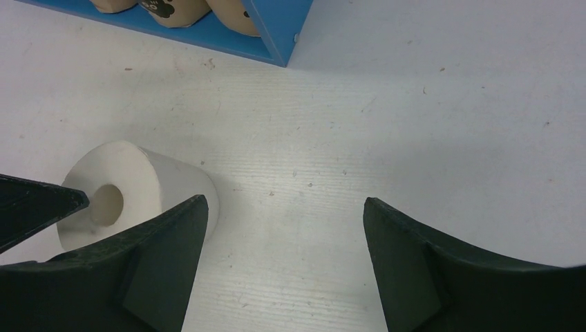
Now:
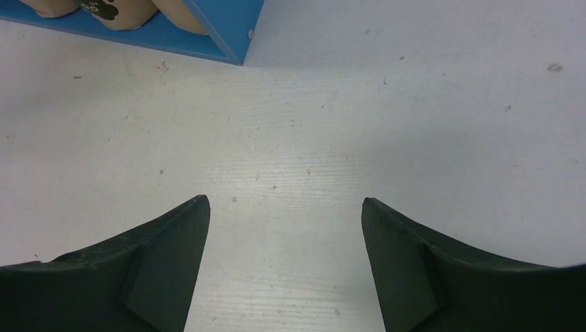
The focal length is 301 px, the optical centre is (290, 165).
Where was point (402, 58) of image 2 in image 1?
[443, 69]
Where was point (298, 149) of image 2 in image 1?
[336, 150]
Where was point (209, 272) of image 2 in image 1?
[243, 260]
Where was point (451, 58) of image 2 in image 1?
[492, 72]
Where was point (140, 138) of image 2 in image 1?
[184, 130]
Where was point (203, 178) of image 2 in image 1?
[242, 171]
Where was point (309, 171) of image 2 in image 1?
[345, 172]
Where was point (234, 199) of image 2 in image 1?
[271, 193]
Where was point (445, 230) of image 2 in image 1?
[476, 237]
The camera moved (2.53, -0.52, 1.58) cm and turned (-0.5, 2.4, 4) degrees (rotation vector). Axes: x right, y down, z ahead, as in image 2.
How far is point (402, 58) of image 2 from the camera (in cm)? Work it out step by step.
Match in image 1: (443, 69)
Lens distortion: small
Corrected for the turn = (443, 69) rotated by (0.5, -2.4, -4) degrees = (421, 58)
Disparity in x = 421 − 402 = 19 px
Pixels from centre = 421 − 290 = 131 px
Depth = (focal length × move right − pixels from centre × move ahead) ÷ disparity = (301 × 2.53 − 131 × 1.58) ÷ 19 = (761.53 − 206.98) ÷ 19 = 554.55 ÷ 19 = 29.2 cm
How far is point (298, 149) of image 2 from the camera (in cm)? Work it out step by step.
Match in image 1: (336, 150)
Lens distortion: small
Corrected for the turn = (336, 150) rotated by (0.5, -2.4, -4) degrees = (322, 145)
Disparity in x = 322 − 298 = 24 px
Pixels from centre = 322 − 290 = 32 px
Depth = (focal length × move right − pixels from centre × move ahead) ÷ disparity = (301 × 2.53 − 32 × 1.58) ÷ 24 = (761.53 − 50.56) ÷ 24 = 710.97 ÷ 24 = 29.6 cm
